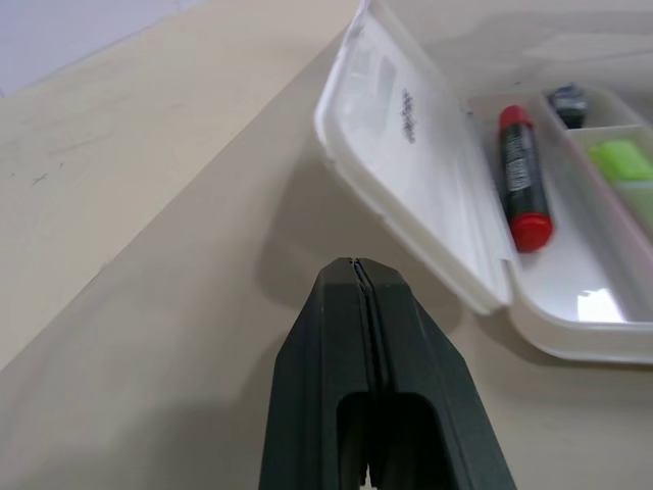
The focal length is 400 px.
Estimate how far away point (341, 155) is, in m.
0.092
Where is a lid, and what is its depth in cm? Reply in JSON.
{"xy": [393, 128], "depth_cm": 14.6}
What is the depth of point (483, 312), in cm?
11.7
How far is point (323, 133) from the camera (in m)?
0.093
